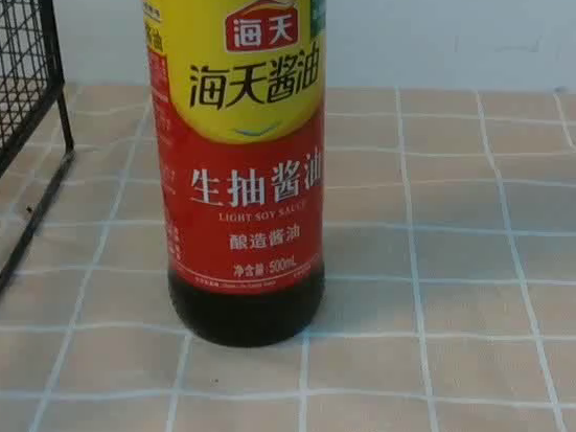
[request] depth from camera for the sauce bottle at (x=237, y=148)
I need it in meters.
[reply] 0.316m
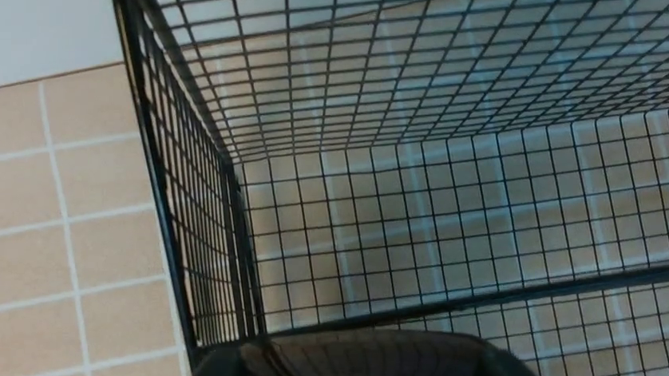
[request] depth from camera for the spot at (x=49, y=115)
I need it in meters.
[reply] 0.411m
